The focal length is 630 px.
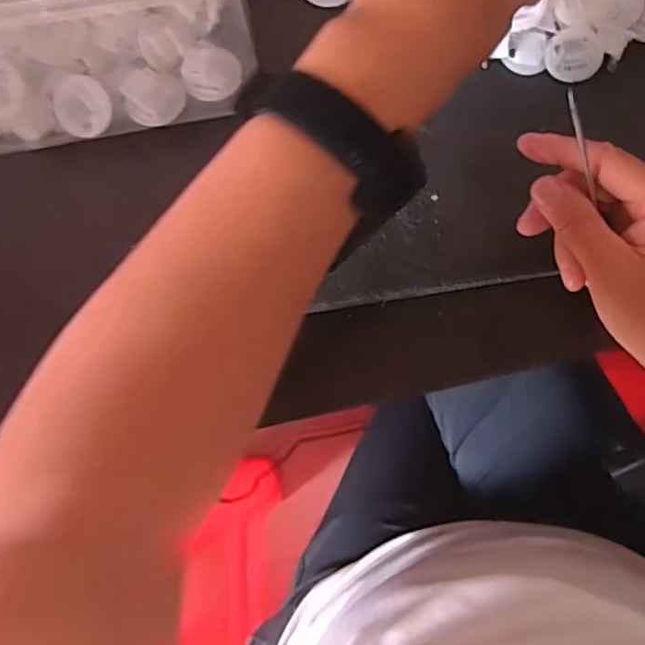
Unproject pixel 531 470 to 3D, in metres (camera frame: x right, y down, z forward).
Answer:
(0.155, 0.108, 0.449)

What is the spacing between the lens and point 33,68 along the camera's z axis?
1.239 feet

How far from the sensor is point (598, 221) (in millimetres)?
277

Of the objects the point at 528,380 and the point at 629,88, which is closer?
the point at 629,88

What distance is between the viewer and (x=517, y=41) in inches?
13.61

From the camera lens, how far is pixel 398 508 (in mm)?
496

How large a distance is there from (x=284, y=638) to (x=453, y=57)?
0.411 meters

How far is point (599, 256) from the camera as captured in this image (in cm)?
27.8

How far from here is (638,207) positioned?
26.8cm

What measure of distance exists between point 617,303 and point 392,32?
0.533 ft

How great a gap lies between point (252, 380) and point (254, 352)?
0.040 ft

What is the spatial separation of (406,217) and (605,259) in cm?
11.7

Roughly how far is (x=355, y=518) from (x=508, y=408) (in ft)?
0.503

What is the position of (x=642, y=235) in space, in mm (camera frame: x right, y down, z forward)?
(150, -41, 269)

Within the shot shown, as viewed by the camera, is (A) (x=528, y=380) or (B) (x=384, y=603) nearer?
(B) (x=384, y=603)

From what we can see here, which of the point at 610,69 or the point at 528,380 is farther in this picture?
the point at 528,380

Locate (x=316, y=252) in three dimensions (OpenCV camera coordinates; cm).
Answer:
(0.0, -2.7, 23.7)

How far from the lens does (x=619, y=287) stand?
27.8 centimetres

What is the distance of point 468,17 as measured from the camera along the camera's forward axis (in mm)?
242

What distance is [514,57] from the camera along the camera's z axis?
13.80 inches

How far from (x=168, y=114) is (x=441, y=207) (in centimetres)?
16.5
